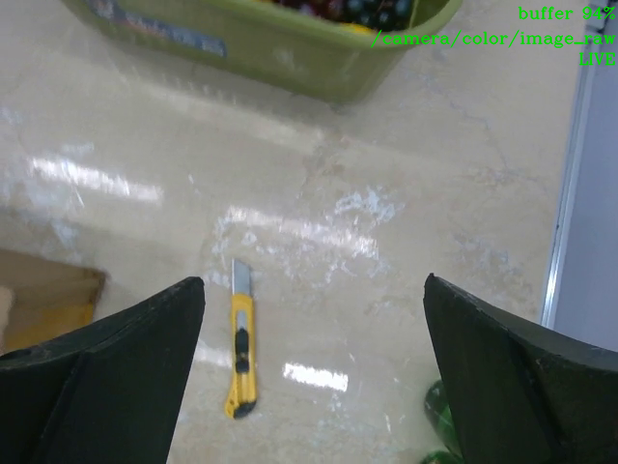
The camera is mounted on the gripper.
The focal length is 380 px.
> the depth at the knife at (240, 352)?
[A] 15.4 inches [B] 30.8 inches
[A] 15.4 inches
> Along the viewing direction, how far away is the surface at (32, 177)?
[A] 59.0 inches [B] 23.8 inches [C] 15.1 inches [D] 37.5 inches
[C] 15.1 inches
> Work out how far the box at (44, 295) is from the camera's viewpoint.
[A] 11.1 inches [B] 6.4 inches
[A] 11.1 inches
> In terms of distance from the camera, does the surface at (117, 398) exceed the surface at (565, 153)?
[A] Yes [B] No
[B] No
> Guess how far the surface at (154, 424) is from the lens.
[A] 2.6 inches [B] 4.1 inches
[B] 4.1 inches
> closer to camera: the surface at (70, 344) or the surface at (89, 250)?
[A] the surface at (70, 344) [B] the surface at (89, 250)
[A] the surface at (70, 344)
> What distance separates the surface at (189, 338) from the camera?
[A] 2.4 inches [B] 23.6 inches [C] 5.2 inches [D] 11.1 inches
[C] 5.2 inches
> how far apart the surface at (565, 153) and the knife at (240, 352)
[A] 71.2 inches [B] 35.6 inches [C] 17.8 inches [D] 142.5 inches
[C] 17.8 inches
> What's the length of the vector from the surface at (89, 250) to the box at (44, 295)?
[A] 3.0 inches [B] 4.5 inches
[B] 4.5 inches
